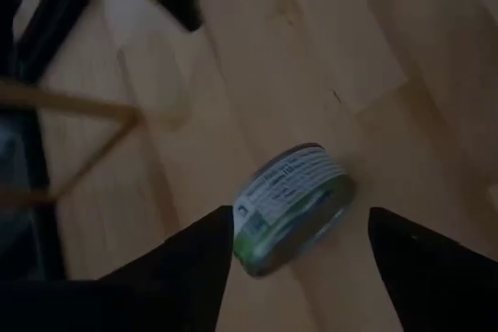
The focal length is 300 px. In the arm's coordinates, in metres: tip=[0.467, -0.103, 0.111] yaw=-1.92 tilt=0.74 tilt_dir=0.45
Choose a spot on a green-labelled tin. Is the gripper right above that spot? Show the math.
Green-labelled tin: at (293, 199)
Spot straight below the gripper: (383, 216)
Gap right in the picture ≈ -0.020 m
Gap up in the picture ≈ 0.009 m
Picture right, in the arm's axes = (cos(yaw), sin(yaw)) = (cos(-1.92), sin(-1.92)) = (-0.342, -0.940)
Picture up, in the arm's axes = (-sin(yaw), cos(yaw)) = (0.940, -0.342)
Move = gap right · picture right + gap up · picture up = -0.020 · (-0.342, -0.940) + 0.009 · (0.940, -0.342) = (0.015, 0.016) m
New position = tip + move = (0.467, -0.103) + (0.015, 0.016) = (0.482, -0.087) m
Distance to move = √(0.015² + 0.016²) = 0.022 m
Lined up (within 0.02 m)? 0.022 ≥ 0.02, so no
